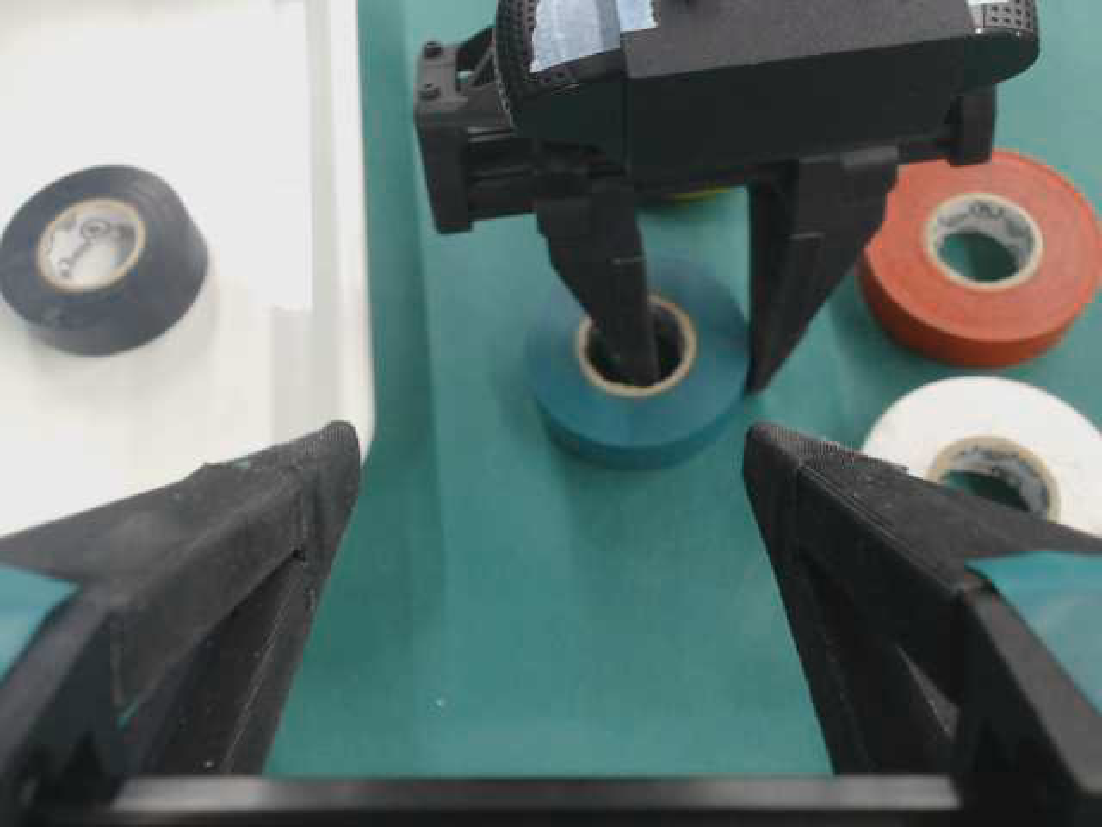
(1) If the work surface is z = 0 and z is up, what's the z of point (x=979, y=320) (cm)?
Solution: Its height is 1.8 centimetres.
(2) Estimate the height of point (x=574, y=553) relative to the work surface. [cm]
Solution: Its height is 0.0 centimetres.
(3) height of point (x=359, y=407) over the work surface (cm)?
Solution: Its height is 4.1 centimetres.
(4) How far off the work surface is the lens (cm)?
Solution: It's 31.9 centimetres up.
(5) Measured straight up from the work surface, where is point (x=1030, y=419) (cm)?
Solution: Its height is 1.9 centimetres.
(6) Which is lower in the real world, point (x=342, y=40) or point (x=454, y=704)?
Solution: It's point (x=454, y=704).
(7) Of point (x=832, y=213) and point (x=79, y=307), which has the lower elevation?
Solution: Point (x=79, y=307) is lower.
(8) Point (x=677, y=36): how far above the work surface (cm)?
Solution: It's 16.2 centimetres up.
